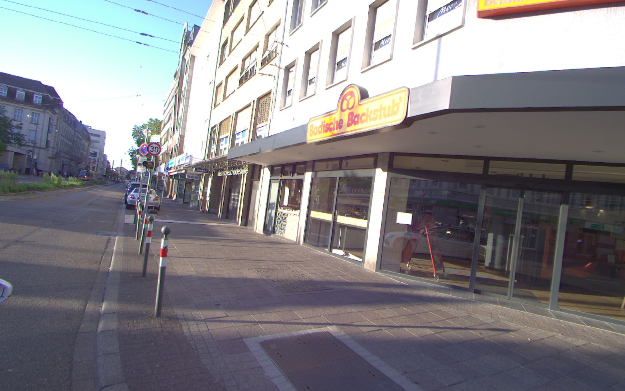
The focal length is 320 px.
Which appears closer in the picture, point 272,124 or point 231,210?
point 272,124

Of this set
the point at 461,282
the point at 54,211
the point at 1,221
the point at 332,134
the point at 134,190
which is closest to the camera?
the point at 332,134

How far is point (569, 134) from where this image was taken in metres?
4.58

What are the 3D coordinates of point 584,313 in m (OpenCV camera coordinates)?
(4.71, 1.83, 5.58)

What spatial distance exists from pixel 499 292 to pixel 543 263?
9.75ft

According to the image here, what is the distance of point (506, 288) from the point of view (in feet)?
23.7

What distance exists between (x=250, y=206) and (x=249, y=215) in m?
0.45

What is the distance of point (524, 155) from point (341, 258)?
451 cm

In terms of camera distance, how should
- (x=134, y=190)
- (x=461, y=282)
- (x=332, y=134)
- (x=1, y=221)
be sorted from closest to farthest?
(x=332, y=134) < (x=461, y=282) < (x=1, y=221) < (x=134, y=190)

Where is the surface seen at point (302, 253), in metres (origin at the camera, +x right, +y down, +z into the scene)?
(-0.32, 1.26, 8.63)

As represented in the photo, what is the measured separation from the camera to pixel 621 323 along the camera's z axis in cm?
538

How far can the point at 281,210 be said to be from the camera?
12239 mm

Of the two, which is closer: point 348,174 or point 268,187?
point 348,174

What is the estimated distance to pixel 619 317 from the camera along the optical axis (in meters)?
5.90

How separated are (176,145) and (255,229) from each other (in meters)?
29.6

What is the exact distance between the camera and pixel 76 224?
9.69m

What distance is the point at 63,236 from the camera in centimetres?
762

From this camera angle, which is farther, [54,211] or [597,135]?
[54,211]

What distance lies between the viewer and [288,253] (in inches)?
333

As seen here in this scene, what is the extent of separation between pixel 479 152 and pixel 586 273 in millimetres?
4959

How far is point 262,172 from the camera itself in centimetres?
1419

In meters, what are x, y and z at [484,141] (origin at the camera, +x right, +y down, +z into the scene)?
(2.97, -1.05, 5.58)

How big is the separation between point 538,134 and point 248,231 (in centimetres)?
1041
